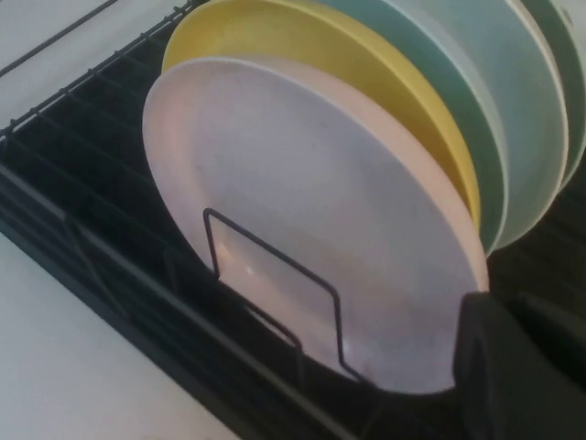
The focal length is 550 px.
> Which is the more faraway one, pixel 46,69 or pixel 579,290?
Looking at pixel 46,69 and pixel 579,290, the one further back is pixel 46,69.
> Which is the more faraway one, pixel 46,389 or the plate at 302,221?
Looking at pixel 46,389 and the plate at 302,221, the one further back is pixel 46,389.
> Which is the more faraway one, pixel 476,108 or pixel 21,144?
Looking at pixel 476,108 and pixel 21,144, the one further back is pixel 21,144.
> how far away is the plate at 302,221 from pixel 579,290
The estimated distance from the plate at 302,221 to pixel 579,290 is 0.196 metres.
